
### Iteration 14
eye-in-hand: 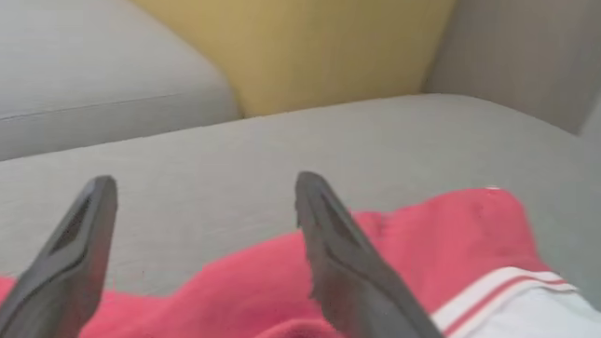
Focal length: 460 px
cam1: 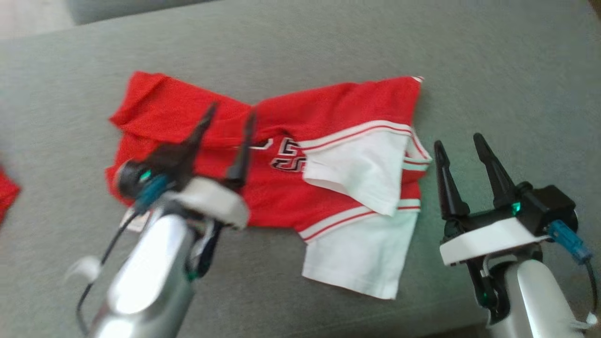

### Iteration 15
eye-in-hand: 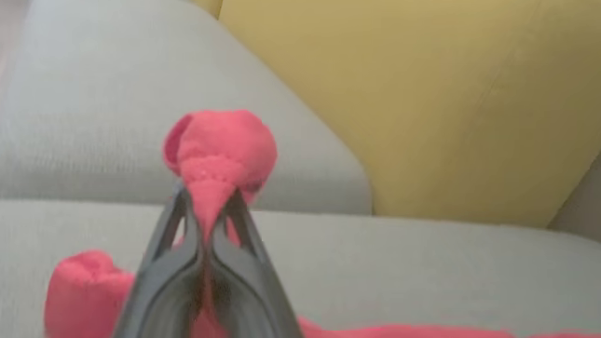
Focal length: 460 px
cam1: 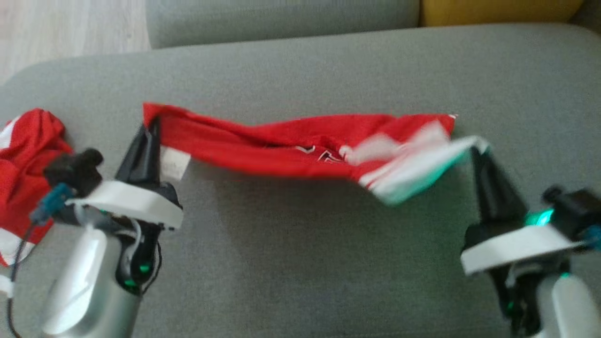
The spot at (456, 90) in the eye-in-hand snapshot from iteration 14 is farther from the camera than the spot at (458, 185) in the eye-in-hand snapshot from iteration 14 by 38 cm.
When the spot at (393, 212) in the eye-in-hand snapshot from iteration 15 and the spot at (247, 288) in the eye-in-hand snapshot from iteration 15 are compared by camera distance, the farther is the spot at (393, 212) in the eye-in-hand snapshot from iteration 15.
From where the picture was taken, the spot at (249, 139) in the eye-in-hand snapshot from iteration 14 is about 40 cm away.
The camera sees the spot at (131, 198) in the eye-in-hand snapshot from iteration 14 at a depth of 29 cm.
